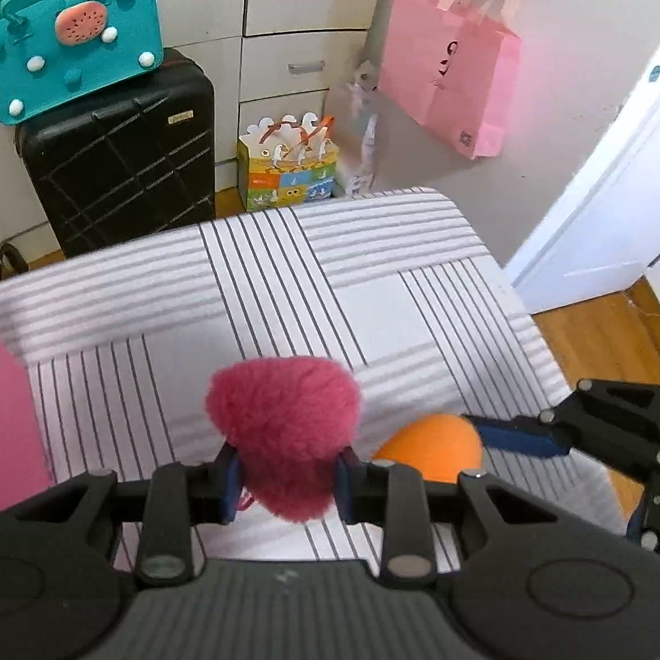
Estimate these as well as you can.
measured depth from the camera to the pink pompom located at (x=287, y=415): 14.1 centimeters
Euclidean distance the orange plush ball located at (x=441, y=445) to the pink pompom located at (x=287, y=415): 7.7 centimeters
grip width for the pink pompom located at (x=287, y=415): 5.1 centimeters
